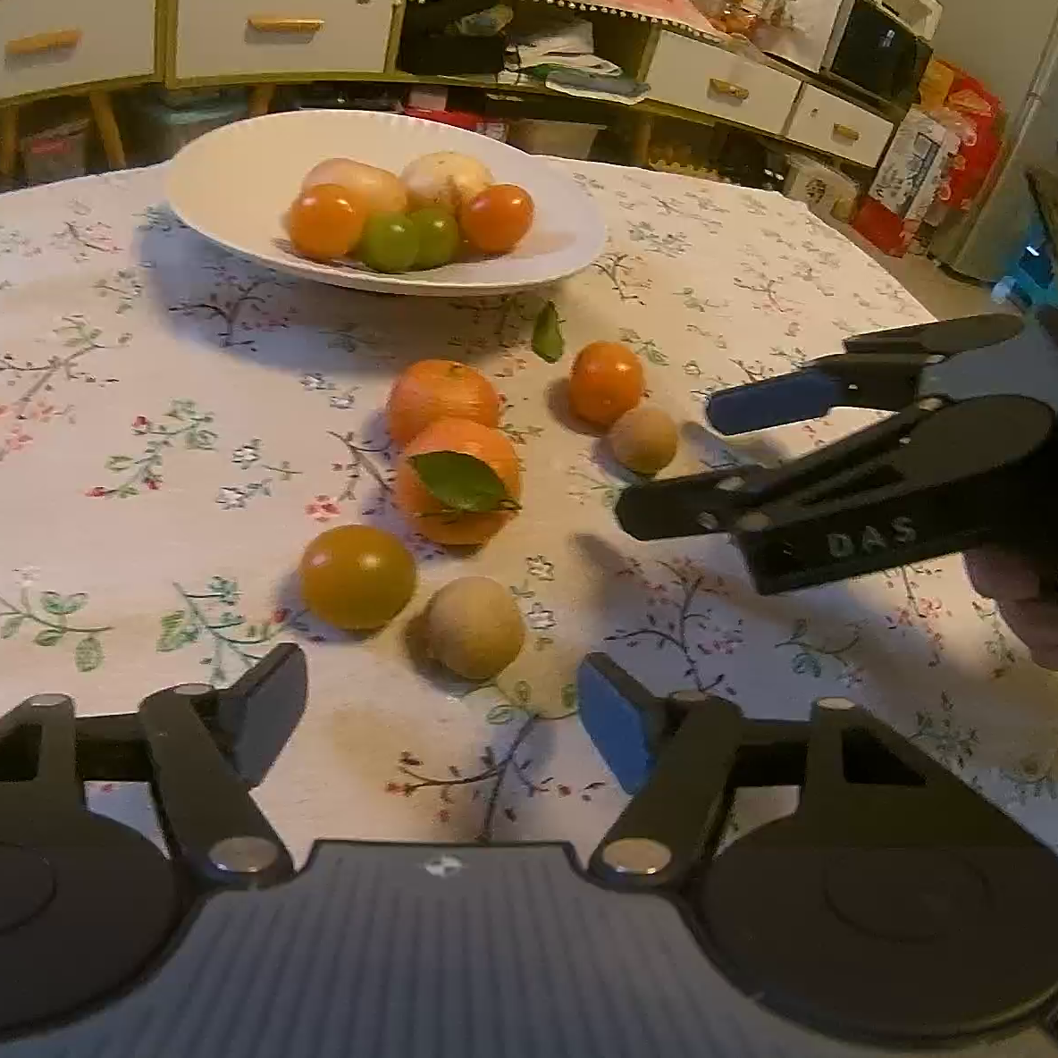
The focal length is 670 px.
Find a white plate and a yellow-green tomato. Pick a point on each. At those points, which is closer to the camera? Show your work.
White plate: pixel (248, 192), depth ~ 29.3 cm
Yellow-green tomato: pixel (357, 576), depth ~ 16.9 cm
Depths: 16.9 < 29.3
Closer: yellow-green tomato
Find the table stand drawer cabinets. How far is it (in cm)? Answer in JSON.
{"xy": [284, 31], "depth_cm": 85.0}
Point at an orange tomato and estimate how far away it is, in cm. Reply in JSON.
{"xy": [606, 384], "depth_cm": 24.6}
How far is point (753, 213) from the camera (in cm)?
48.2
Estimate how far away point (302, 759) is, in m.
0.155
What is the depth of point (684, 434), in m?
0.260
